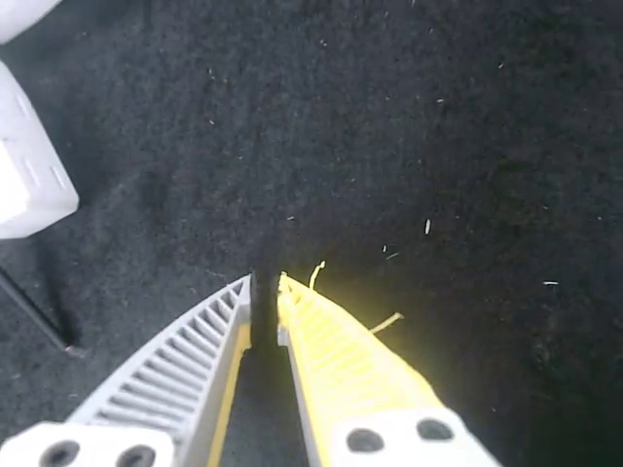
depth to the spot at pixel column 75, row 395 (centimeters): 13.1
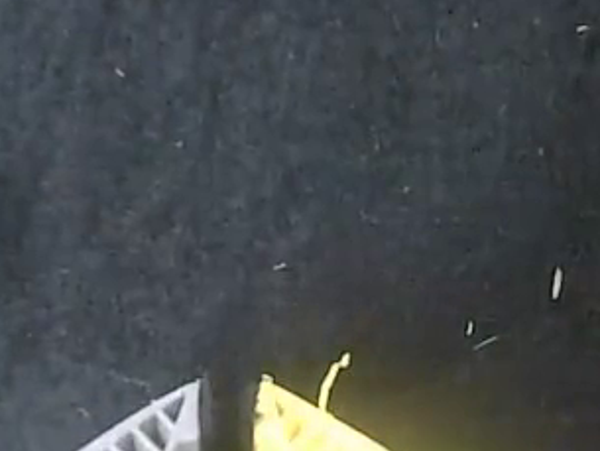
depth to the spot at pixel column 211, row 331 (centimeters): 12.8
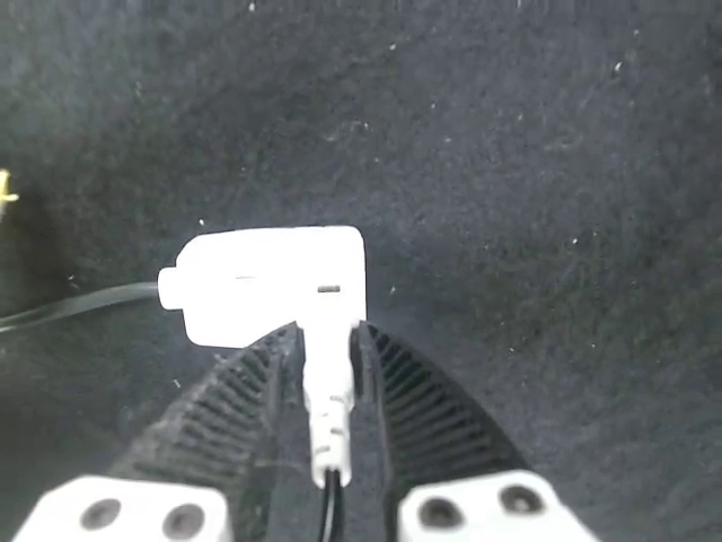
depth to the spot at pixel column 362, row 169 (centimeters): 11.9
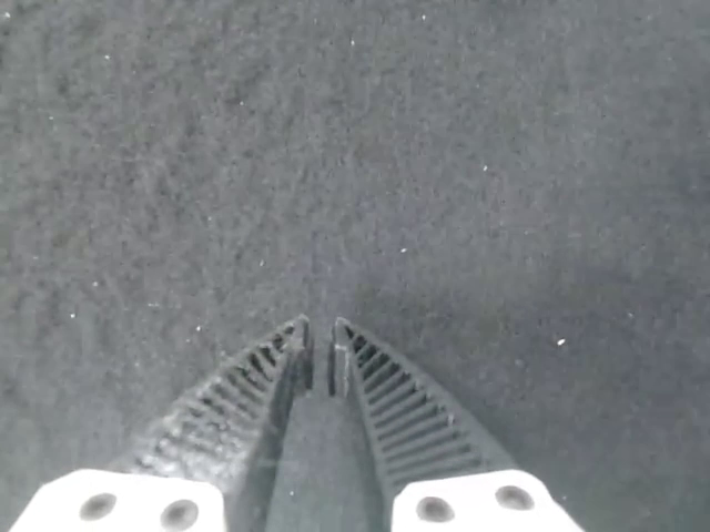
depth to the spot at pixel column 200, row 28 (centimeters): 15.4
